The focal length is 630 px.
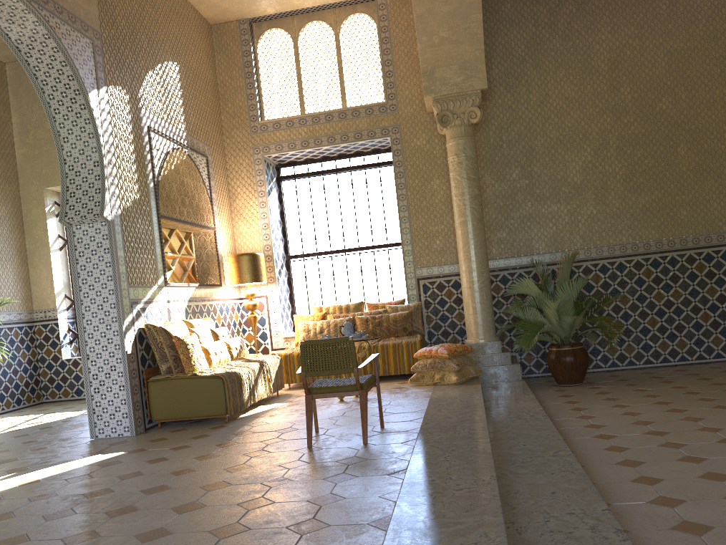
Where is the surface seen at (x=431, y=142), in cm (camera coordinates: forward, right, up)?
(1345, 143, 270)

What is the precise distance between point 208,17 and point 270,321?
665 centimetres

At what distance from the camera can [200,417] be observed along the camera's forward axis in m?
9.32

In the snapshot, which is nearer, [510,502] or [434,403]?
[510,502]

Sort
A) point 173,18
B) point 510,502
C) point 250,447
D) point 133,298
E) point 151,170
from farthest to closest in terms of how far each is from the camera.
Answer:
point 173,18 → point 151,170 → point 133,298 → point 250,447 → point 510,502

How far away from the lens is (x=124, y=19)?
1035 centimetres

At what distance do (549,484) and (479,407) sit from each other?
297 centimetres

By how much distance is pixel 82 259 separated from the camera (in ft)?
30.1

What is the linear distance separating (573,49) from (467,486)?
10.7 metres

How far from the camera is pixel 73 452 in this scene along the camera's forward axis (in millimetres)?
8280

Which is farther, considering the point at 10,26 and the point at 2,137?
the point at 2,137

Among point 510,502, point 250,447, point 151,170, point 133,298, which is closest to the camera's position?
point 510,502

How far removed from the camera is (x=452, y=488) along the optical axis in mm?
5041

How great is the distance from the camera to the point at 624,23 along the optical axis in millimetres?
12902

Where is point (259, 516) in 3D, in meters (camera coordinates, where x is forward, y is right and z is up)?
(4.82, -0.80, -1.89)

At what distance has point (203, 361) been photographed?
32.0 ft

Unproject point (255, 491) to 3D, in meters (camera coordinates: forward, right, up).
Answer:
(5.52, -0.96, -1.94)

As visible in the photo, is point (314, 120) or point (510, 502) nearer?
point (510, 502)

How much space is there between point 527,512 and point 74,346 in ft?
43.4

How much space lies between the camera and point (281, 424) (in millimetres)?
8707

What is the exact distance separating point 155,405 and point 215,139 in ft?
21.2

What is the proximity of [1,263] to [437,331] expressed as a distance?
9.67 metres

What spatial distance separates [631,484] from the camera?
18.9ft
